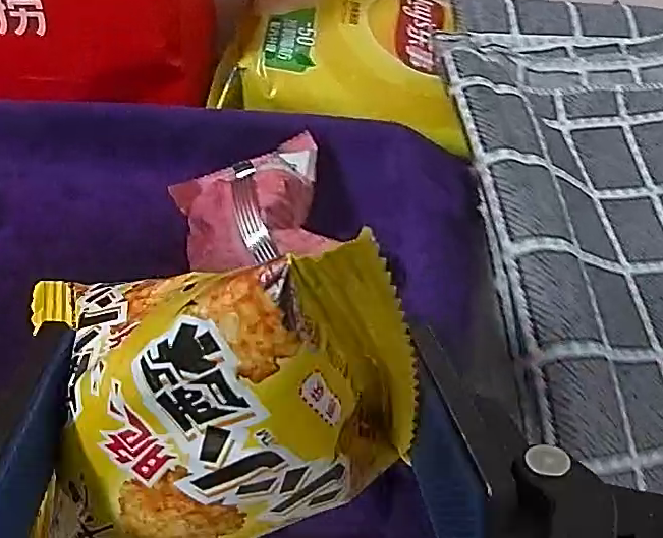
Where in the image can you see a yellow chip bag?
(337,64)

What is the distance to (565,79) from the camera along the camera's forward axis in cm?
30.7

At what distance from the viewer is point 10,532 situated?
0.074 meters

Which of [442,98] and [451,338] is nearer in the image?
[451,338]

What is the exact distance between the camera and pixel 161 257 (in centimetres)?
27.4

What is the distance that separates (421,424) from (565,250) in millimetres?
157

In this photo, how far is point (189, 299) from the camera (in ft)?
0.286

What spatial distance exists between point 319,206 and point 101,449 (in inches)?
8.18

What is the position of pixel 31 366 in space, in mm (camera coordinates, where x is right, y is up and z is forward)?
(-48, -17, 93)

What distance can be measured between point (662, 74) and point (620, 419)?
0.209 m

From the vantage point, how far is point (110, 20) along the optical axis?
9.84 inches

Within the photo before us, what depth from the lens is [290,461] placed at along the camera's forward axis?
8.5 centimetres

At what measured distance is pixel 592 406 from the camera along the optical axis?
0.668 ft

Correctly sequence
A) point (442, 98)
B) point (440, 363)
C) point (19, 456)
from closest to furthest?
point (19, 456) → point (440, 363) → point (442, 98)

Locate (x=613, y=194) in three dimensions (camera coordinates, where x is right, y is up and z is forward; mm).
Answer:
(140, 32, 287)

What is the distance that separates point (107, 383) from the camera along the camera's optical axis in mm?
87

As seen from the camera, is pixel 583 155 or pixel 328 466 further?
pixel 583 155

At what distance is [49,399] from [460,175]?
0.237 meters
